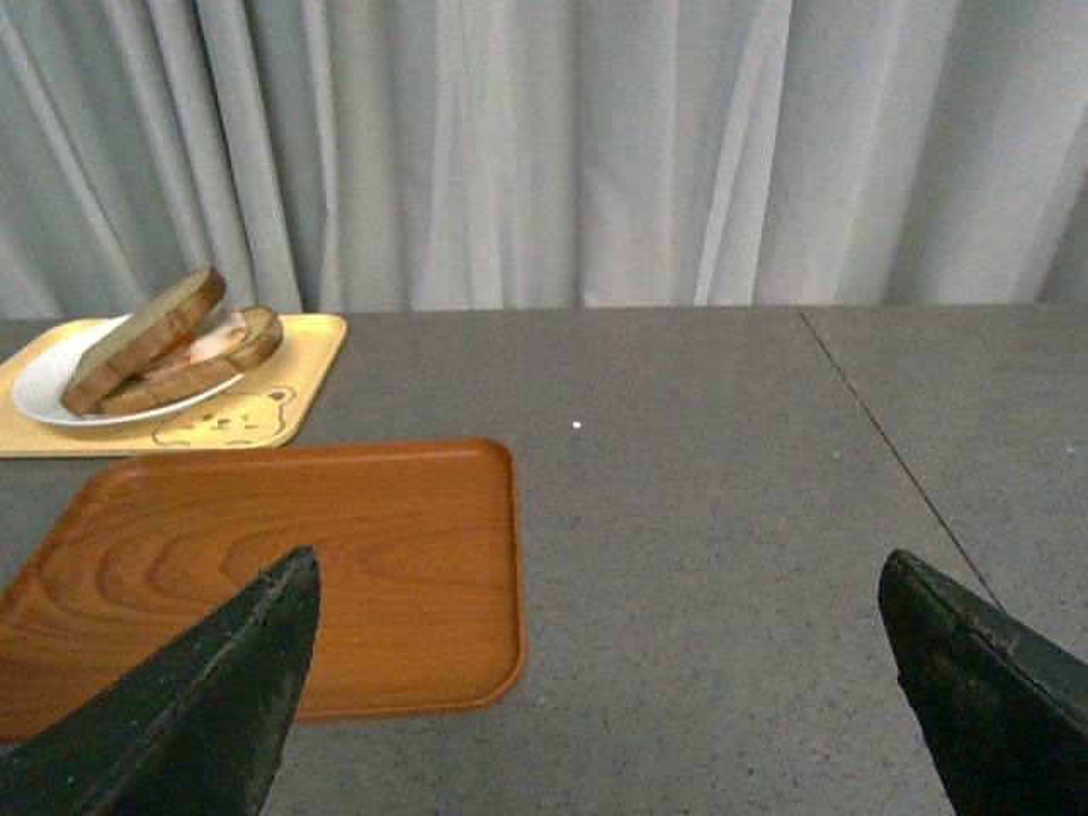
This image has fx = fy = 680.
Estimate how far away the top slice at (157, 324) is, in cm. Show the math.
True size ≈ 15.6 cm
Endpoints: (62, 401), (219, 276)
Size in pixels = √((219 − 62)² + (401 − 276)²) = 201 px
Distance = focal length × true size / size in pixels = 680 × 15.6 / 201 = 52.8 cm
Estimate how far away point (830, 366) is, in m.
0.628
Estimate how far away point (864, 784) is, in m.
0.307
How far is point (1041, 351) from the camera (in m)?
0.652
